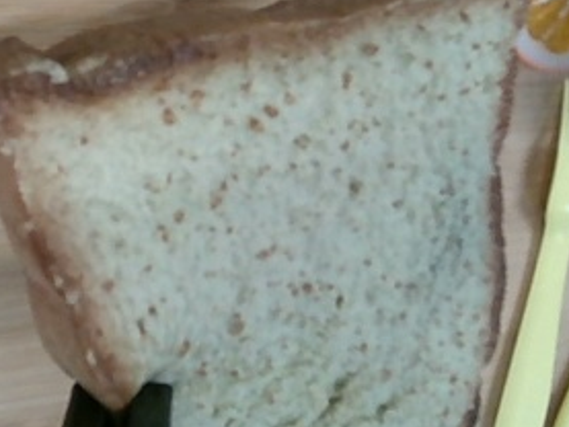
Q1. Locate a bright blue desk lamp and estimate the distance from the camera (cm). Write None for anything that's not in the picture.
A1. None

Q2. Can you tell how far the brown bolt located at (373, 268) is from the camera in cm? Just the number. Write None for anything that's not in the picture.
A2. None

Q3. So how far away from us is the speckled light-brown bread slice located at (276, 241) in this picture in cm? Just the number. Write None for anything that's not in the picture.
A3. 15.9

